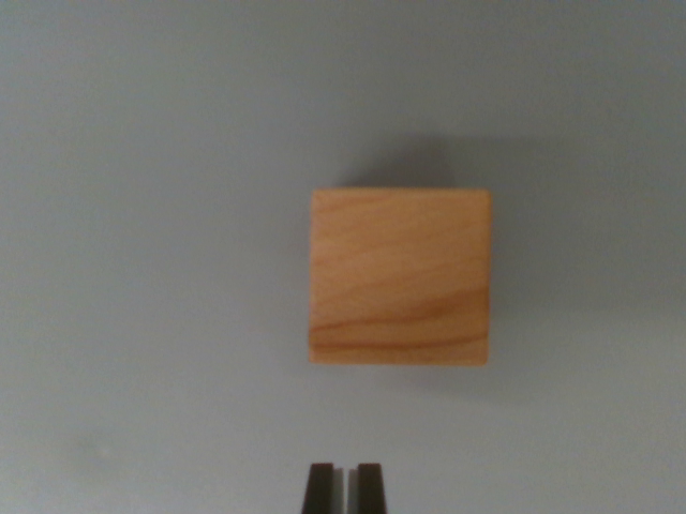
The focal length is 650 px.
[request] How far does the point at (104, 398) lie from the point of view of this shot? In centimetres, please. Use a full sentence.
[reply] Measured from the camera, the point at (104, 398) is 20.5 cm away.
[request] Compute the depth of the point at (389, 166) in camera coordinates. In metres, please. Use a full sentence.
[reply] The camera is separated from the point at (389, 166) by 0.202 m.
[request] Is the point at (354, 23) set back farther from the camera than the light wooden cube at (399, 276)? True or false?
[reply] true
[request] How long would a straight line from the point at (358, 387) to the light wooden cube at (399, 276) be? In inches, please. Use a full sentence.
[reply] The vector from the point at (358, 387) to the light wooden cube at (399, 276) has a length of 2.3 in.
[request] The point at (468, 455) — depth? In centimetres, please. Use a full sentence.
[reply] From the viewpoint of this photo, the point at (468, 455) is 20.6 cm away.
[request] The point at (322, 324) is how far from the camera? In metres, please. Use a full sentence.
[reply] The distance between the lens and the point at (322, 324) is 0.160 m.
